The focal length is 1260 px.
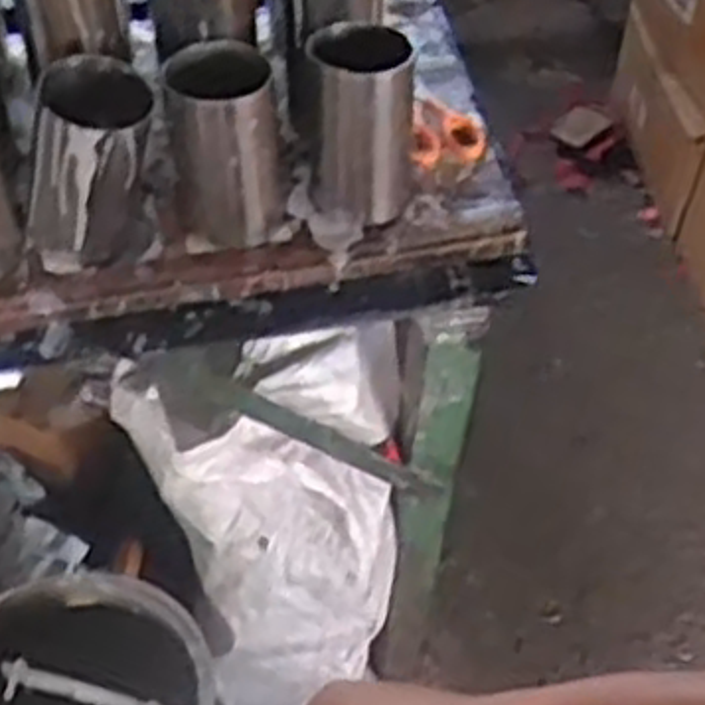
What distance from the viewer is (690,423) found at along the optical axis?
173.0 cm

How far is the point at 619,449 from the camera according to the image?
1.705m

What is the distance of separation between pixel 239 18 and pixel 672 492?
103.5 centimetres

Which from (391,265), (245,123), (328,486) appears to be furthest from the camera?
(328,486)

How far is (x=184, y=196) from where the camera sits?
884mm

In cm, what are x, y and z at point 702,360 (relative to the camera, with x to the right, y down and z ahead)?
(49.8, 1.1, 178.1)

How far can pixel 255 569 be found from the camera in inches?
43.18

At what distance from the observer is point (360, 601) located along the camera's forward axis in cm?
113.8

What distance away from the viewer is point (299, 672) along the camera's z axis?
3.990 feet

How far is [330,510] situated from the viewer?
1077mm

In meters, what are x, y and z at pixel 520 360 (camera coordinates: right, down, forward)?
(0.233, 0.010, 1.748)

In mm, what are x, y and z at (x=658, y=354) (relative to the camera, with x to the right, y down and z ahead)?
(437, 2, 1787)

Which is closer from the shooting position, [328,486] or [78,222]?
[78,222]

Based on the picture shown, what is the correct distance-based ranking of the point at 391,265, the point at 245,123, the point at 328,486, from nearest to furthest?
the point at 245,123
the point at 391,265
the point at 328,486

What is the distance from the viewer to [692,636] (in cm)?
153.4

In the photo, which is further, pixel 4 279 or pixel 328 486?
pixel 328 486

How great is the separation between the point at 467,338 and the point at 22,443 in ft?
1.538

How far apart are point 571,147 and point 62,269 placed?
127.6cm

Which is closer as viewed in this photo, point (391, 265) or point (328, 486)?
point (391, 265)

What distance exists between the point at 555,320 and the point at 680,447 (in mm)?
248

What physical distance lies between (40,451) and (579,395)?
807mm

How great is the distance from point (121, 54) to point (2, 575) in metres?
0.552

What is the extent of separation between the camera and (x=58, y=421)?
3.942ft
